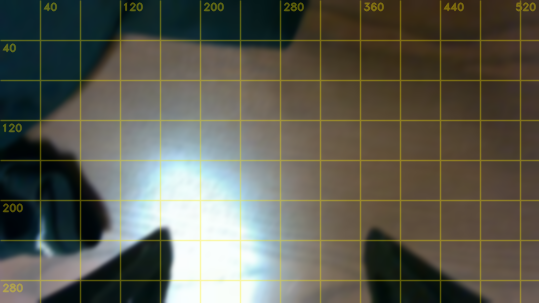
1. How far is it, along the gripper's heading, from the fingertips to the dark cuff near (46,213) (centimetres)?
8.7 cm
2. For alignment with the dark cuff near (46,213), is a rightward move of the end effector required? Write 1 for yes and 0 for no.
0
